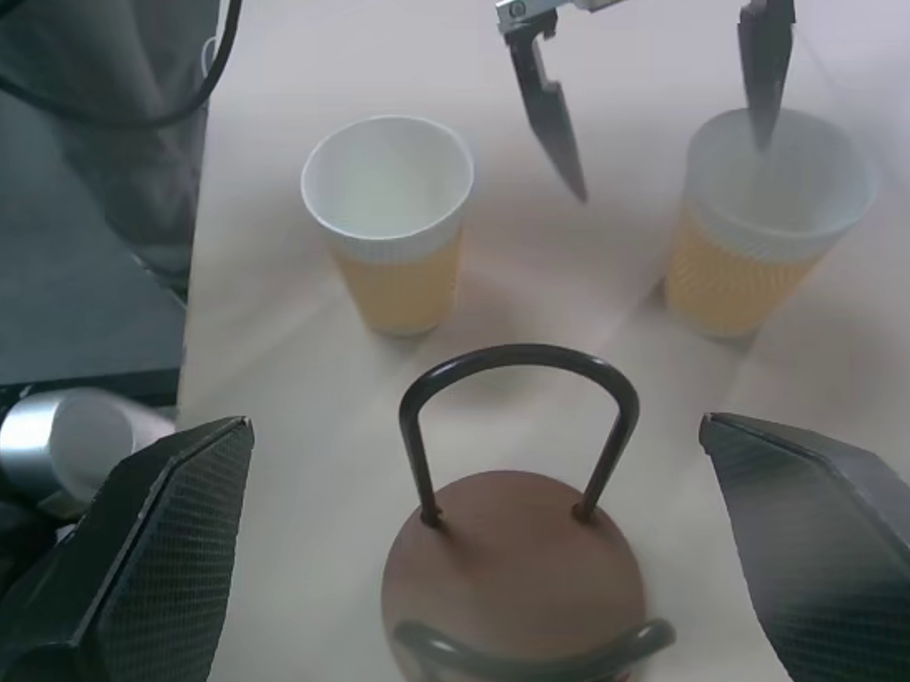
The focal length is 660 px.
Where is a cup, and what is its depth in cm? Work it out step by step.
Position in the image: (388, 180)
Opposite edges: (364, 319), (397, 117)
Apparent span = √((397 - 364)² + (319 - 117)²) = 205 px
Real span ≈ 9.4 cm
Distance = focal length × real span / apparent span = 660 × 9.4 / 205 = 30.3 cm
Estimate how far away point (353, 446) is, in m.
0.309
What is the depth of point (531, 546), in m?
0.274
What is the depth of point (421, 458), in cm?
21.8
